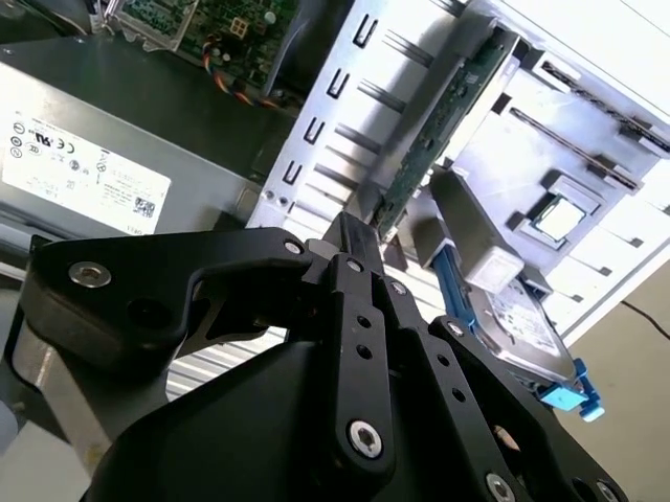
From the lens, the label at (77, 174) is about 209 millimetres away.
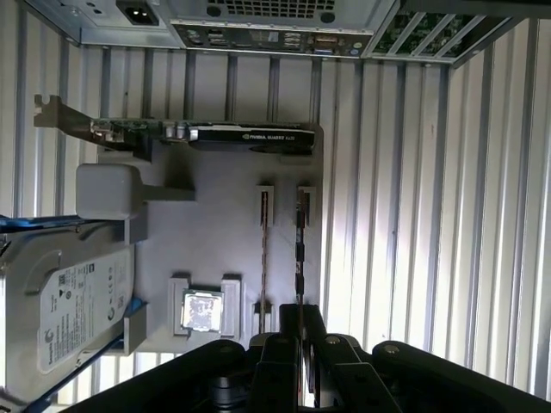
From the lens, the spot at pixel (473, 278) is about 319 millimetres away.
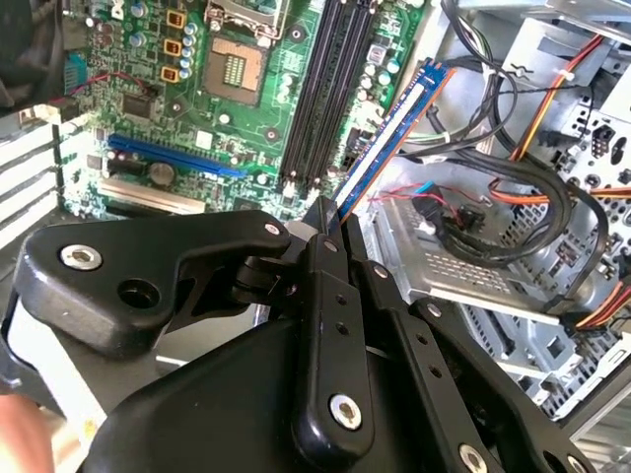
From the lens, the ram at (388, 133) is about 150 millimetres away.
